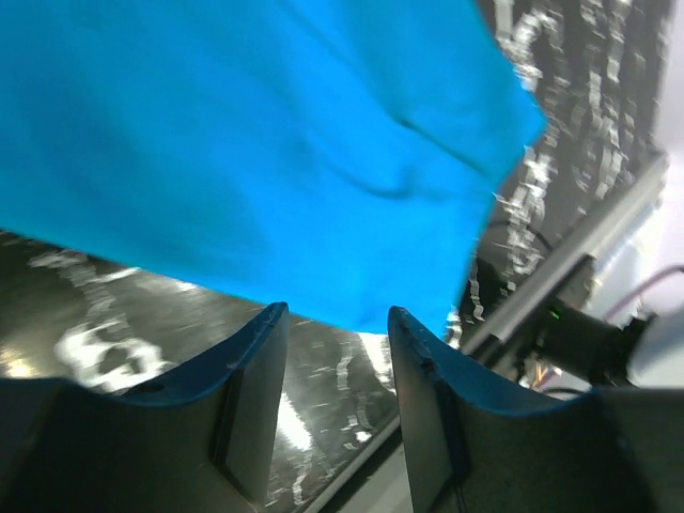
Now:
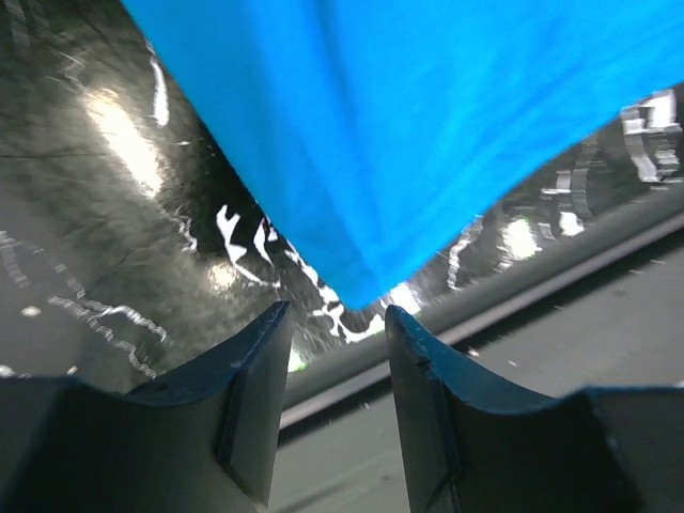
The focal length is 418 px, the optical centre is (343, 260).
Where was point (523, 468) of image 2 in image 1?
on the gripper
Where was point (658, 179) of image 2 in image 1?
hidden
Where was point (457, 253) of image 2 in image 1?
[298, 483]
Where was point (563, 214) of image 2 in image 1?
[358, 432]
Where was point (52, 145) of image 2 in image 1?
out of view
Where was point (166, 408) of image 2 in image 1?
on the gripper
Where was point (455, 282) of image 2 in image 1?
[300, 498]
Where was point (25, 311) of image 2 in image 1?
out of view
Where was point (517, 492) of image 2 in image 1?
on the gripper
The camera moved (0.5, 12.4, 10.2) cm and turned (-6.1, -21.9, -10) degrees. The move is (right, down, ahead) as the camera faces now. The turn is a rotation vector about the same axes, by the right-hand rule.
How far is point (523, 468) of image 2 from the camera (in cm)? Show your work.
Same point in image 1: it moves with the camera, so can't triangulate
Depth: about 4.5 cm
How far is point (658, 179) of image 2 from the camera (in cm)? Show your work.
Same point in image 1: hidden, so can't triangulate
Depth: about 19.4 cm
